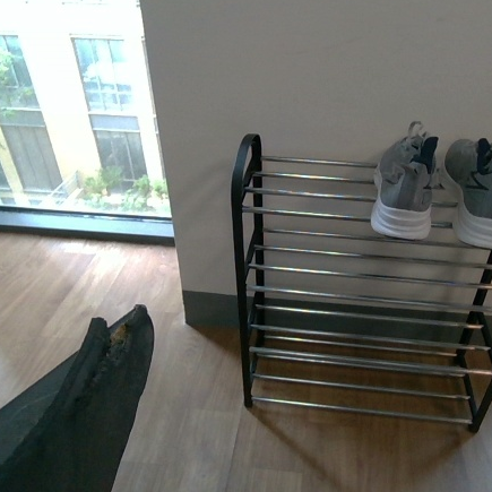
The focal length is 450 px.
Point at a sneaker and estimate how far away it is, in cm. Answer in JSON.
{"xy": [406, 169], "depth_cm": 61.9}
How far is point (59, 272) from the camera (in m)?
1.283
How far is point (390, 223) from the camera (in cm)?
65.0
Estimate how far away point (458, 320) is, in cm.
103.7
